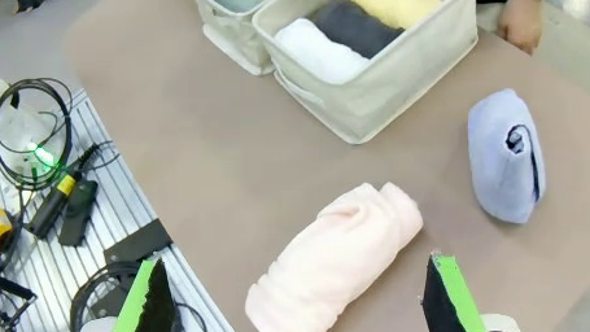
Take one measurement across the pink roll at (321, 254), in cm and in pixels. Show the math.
Physical size: about 10.1 cm
Edge pixels: (298, 233), (363, 291)
Size in pixels = sqrt((363 - 298)^2 + (291 - 233)^2) = 87 px
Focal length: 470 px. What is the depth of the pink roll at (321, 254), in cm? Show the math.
Depth = focal length * physical size / size in pixels = 470 * 10.1 / 87 = 54.6 cm
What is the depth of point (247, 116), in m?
0.760
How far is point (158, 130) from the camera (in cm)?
79.6
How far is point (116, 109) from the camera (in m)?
0.860
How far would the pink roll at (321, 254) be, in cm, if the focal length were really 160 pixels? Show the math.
Depth = focal length * physical size / size in pixels = 160 * 10.1 / 87 = 18.6 cm
